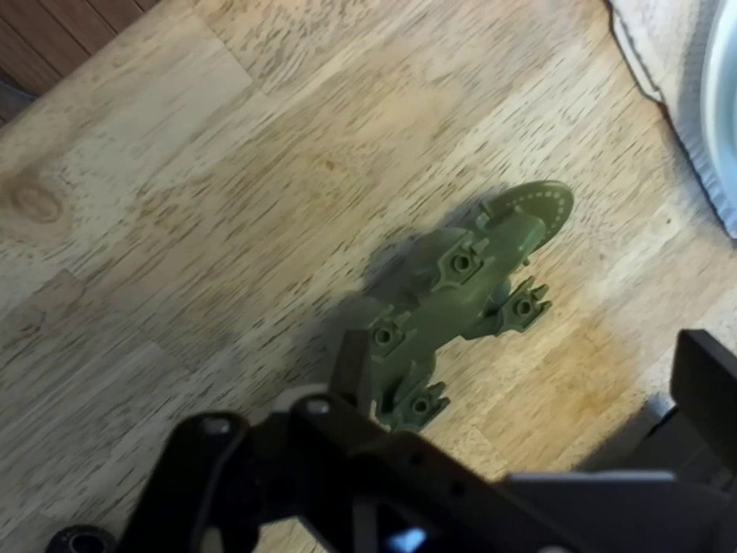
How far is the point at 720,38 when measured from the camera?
0.25 m

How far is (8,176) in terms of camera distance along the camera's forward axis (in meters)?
0.21

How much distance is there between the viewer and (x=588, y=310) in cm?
30.4

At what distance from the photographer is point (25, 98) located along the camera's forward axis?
103.3 centimetres

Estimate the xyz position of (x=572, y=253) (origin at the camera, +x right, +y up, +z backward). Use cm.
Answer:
(10.8, 1.2, -29.0)

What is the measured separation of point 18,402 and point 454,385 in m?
0.19

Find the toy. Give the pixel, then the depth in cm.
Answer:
(452,307), 21.3 cm

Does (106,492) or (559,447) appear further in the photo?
(559,447)

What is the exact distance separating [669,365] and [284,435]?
11.90 inches

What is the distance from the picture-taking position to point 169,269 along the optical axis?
23.2cm

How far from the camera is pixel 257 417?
0.26 m

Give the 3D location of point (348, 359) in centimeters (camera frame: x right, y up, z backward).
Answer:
(-0.5, -2.0, -13.7)

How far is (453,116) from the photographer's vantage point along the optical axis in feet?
0.81

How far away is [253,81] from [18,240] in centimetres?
10.2

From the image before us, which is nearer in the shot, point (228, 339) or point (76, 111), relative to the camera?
point (76, 111)

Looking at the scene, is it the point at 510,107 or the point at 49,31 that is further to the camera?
the point at 49,31

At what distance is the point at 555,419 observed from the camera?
1.052 feet

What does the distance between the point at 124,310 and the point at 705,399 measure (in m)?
0.21
